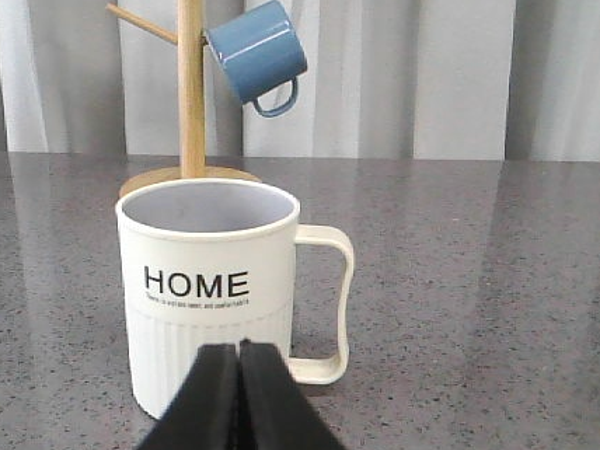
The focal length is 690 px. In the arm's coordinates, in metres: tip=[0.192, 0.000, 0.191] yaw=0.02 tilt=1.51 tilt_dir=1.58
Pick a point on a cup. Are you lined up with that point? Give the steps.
Cup: pixel (208, 306)
Spot straight below the gripper: below the picture
Error right in the picture: about -0.013 m
Error up in the picture: about 0.154 m
Picture right, in the arm's axes = (cos(yaw), sin(yaw)) = (cos(0.02), sin(0.02)) = (1.000, 0.020)
Picture up, in the arm's axes = (-sin(yaw), cos(yaw)) = (-0.020, 1.000)
Move = error right * picture right + error up * picture up = -0.013 * (1.000, 0.020) + 0.154 * (-0.020, 1.000) = (-0.016, 0.154) m
Target = tip + move = (0.192, 0.000) + (-0.016, 0.154) = (0.176, 0.154) m
Distance to move = sqrt((-0.016)^2 + 0.154^2) = 0.155 m
Lined up (within 0.02 m)? 0.155 >= 0.02, so no
